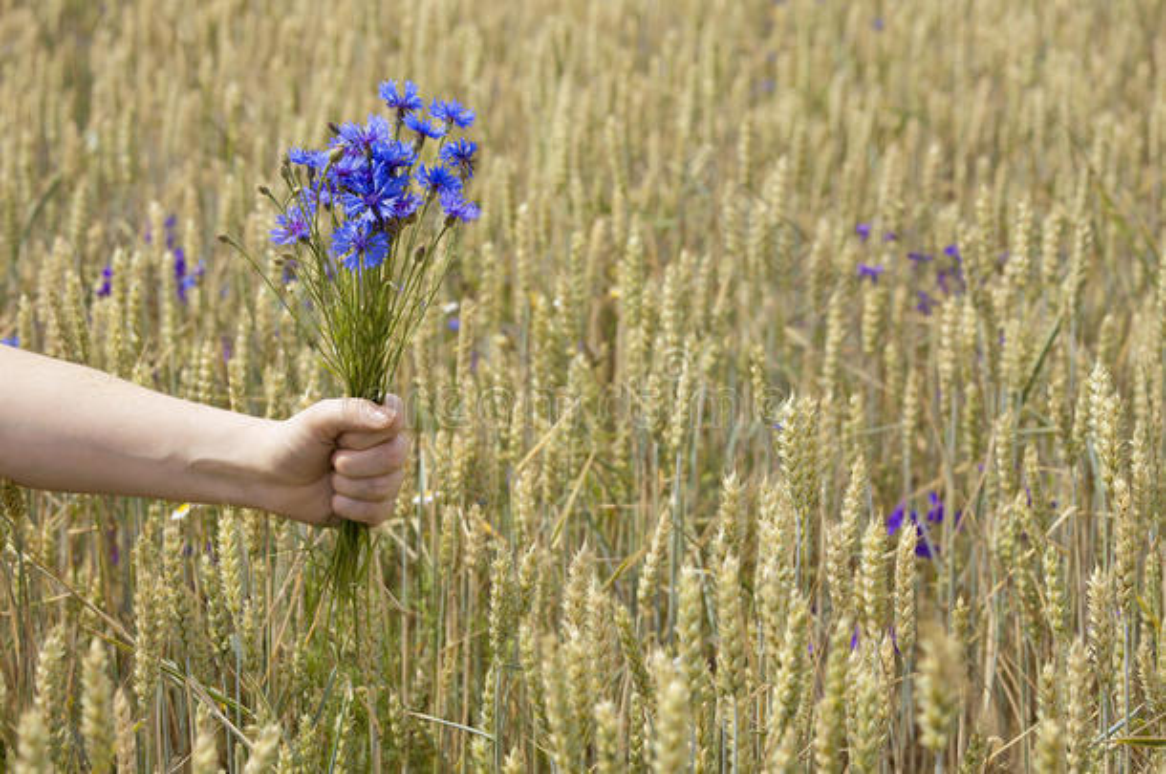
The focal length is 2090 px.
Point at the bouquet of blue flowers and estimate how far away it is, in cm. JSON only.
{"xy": [369, 245], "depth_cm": 133.6}
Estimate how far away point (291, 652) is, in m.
1.550
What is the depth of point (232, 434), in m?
1.403
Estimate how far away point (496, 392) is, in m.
1.852
